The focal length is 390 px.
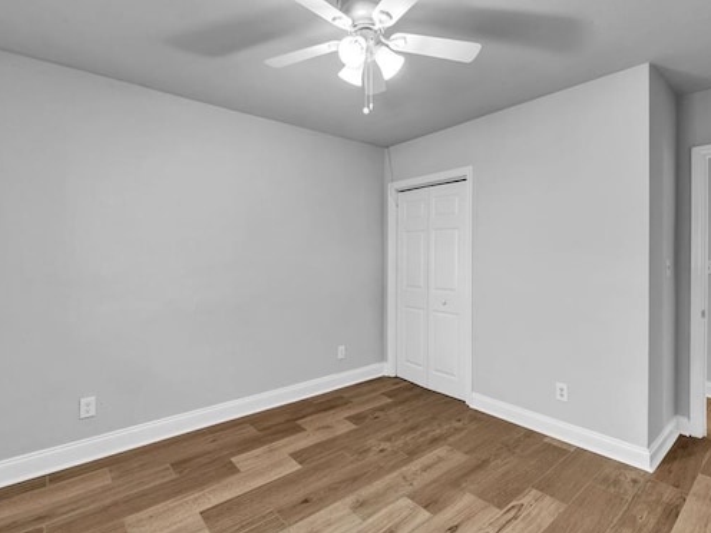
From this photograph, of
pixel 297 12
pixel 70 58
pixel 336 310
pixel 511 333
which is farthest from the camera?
pixel 336 310

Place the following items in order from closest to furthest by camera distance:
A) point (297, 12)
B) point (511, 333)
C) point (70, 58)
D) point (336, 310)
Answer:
1. point (297, 12)
2. point (70, 58)
3. point (511, 333)
4. point (336, 310)

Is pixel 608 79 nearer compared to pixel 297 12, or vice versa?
pixel 297 12

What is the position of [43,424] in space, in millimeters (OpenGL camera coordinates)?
(-1891, -959, -2427)

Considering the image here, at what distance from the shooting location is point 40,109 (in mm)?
2386

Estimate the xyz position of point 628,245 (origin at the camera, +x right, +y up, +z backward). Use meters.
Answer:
(1.74, 0.13, -2.43)

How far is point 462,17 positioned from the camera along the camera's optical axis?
188cm

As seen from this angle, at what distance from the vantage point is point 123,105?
2659 mm

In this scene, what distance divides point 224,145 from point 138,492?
2.40 m

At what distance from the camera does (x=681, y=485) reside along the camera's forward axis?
2.20 m

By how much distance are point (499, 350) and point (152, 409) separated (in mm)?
2658

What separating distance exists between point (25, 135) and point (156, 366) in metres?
1.66

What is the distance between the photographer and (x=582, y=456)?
254cm

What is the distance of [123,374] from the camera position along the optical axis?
2.70 m

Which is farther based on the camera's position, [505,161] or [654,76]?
[505,161]

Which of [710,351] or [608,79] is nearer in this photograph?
[608,79]

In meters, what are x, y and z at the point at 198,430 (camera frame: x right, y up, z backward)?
(-1.18, -1.23, -2.98)

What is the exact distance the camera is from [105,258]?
8.55 ft

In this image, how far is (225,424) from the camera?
3.08 m

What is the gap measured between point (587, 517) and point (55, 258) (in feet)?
10.9

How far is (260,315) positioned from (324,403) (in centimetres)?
97

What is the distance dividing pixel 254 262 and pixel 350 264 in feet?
3.40

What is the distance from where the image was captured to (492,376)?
10.5 feet
